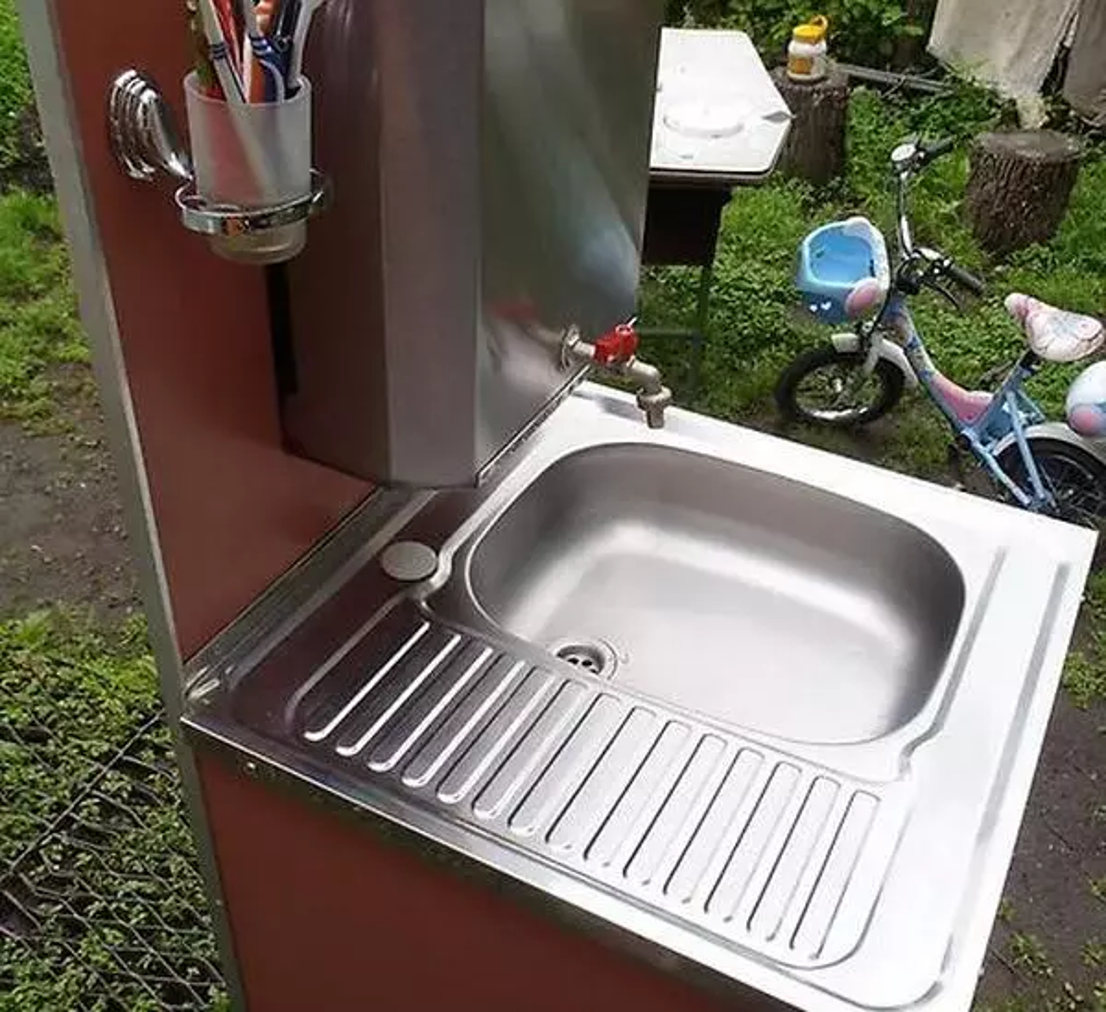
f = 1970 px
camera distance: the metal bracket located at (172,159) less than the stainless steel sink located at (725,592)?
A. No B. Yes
B. Yes
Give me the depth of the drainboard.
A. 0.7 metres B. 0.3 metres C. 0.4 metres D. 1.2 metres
D. 1.2 metres
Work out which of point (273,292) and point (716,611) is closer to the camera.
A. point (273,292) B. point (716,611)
A. point (273,292)
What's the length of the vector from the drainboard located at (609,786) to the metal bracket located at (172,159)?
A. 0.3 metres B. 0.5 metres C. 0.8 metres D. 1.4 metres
B. 0.5 metres
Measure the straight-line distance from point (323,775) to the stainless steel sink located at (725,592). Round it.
0.4 metres
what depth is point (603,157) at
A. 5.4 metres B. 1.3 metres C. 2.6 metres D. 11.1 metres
B. 1.3 metres
